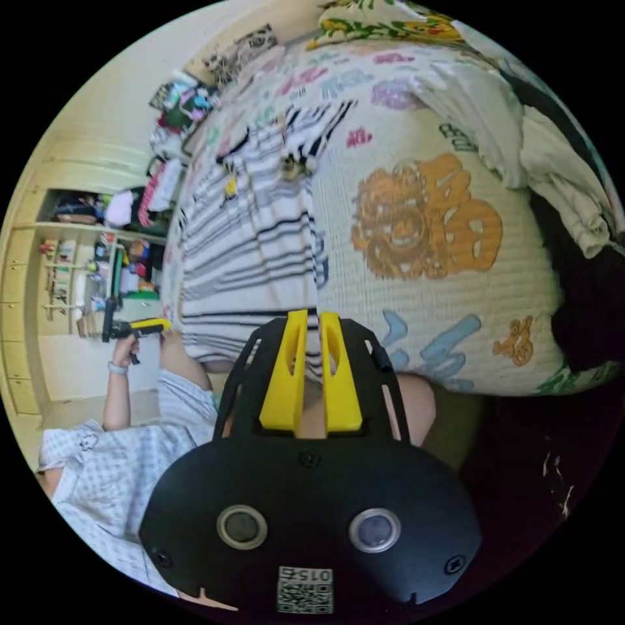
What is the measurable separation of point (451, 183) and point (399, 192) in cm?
6.8

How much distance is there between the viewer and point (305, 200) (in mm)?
250

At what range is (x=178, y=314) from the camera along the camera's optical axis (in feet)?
1.80

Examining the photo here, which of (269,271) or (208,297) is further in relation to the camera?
(208,297)

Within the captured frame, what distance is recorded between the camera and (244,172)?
34.8 centimetres

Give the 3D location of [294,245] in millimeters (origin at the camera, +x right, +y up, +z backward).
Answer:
(-30, 107, -260)

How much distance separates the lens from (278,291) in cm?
27.8

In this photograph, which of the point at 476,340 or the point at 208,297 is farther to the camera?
the point at 208,297

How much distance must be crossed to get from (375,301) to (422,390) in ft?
0.38

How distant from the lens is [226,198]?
0.38 metres

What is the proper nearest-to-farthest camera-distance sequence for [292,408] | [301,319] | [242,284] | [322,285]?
[292,408] < [301,319] < [322,285] < [242,284]

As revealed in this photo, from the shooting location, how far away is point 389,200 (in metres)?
0.19

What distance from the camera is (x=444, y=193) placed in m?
0.15

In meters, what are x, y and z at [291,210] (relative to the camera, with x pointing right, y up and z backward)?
(-0.037, 0.172, -0.264)

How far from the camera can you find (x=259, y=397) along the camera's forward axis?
0.07 m

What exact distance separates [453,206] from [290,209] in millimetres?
234

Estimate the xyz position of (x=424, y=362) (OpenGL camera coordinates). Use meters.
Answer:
(0.120, -0.050, -0.174)

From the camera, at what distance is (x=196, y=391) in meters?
0.42

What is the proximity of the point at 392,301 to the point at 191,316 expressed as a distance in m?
0.53

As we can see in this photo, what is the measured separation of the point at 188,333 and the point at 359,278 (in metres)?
0.54

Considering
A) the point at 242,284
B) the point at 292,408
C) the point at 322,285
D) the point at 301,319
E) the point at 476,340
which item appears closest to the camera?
the point at 292,408

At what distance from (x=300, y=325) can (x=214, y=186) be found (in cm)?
61.7

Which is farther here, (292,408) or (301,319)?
(301,319)
